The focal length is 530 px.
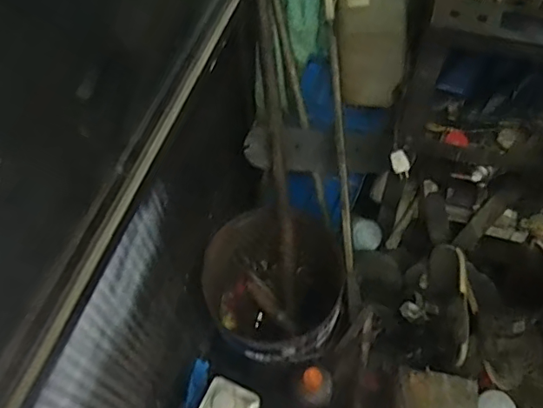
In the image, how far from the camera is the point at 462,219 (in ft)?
4.256

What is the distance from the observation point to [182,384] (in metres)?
1.215

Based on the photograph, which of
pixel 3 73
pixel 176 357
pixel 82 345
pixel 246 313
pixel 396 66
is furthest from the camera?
pixel 246 313

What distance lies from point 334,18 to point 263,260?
613 millimetres

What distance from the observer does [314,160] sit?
1.136 metres

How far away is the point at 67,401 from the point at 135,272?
183 mm

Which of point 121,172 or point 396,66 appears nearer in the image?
point 121,172

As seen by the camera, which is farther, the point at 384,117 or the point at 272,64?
the point at 384,117

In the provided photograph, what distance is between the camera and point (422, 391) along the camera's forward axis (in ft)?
3.535

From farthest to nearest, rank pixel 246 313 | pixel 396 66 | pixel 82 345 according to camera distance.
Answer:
pixel 246 313
pixel 396 66
pixel 82 345

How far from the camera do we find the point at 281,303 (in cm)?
119.1

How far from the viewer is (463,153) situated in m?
1.037

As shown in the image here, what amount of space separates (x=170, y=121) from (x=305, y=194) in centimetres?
45.0

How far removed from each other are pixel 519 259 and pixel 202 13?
3.145ft

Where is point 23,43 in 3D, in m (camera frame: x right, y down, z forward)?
(-0.257, -0.169, 0.568)

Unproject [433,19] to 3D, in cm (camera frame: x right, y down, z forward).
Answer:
(22.7, -25.9, 70.6)

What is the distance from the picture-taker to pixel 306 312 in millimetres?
1160

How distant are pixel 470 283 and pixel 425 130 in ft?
1.267

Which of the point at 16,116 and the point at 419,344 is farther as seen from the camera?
the point at 419,344

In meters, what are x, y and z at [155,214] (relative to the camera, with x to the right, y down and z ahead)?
(-0.173, 0.013, 0.827)

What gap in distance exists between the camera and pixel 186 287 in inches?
40.52

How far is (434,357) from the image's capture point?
111.6 cm

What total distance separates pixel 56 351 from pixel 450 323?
819mm
